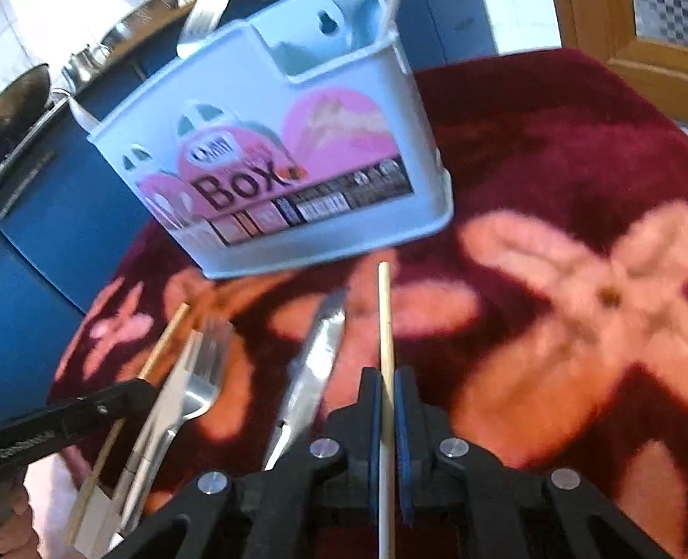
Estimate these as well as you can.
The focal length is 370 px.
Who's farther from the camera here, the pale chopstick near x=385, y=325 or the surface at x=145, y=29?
The surface at x=145, y=29 sits farther back.

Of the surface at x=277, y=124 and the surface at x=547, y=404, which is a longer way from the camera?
That's the surface at x=277, y=124.

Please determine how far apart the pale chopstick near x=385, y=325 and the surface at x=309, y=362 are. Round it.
It comes to 5 centimetres.

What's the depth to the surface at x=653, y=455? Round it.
7 centimetres.

